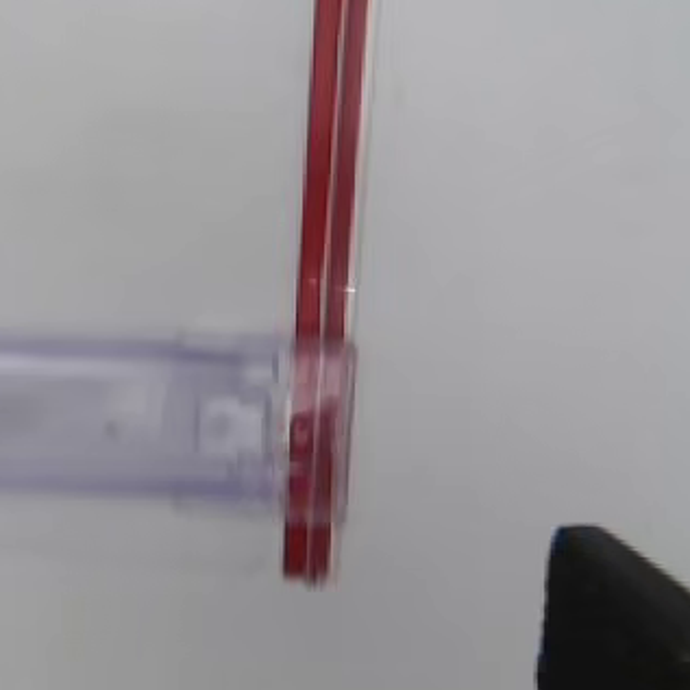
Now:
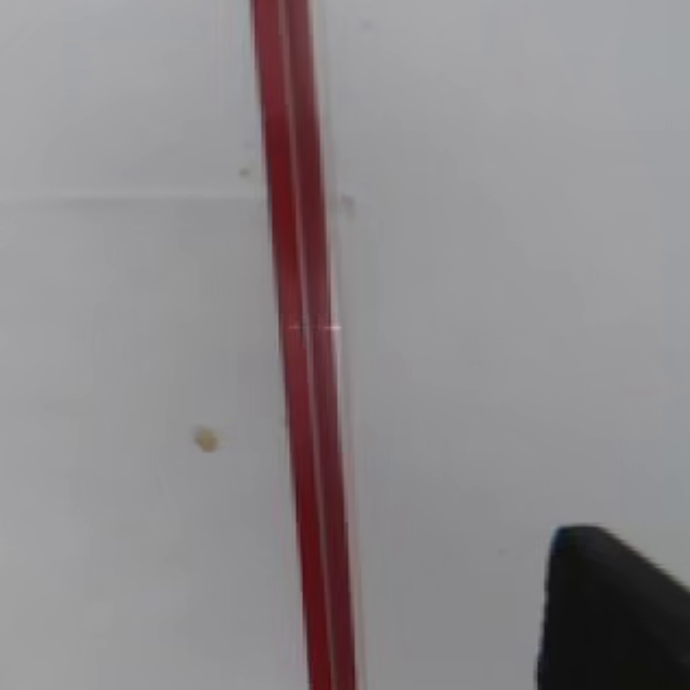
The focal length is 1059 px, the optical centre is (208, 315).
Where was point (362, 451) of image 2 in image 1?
out of view
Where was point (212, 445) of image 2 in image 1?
out of view
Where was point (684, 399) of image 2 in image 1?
out of view
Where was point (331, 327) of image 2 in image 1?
out of view
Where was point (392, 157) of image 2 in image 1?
out of view
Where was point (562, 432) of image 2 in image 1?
out of view
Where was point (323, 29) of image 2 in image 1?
out of view
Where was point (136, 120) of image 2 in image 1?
out of view
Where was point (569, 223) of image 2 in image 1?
out of view
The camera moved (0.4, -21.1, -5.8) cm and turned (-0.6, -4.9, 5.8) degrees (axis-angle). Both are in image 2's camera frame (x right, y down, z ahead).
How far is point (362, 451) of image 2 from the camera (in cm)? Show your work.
In image 1: out of view, so can't triangulate
Estimated depth ≈ 21.6 cm
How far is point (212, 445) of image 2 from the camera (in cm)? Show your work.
In image 1: out of view, so can't triangulate
Estimated depth ≈ 21.8 cm
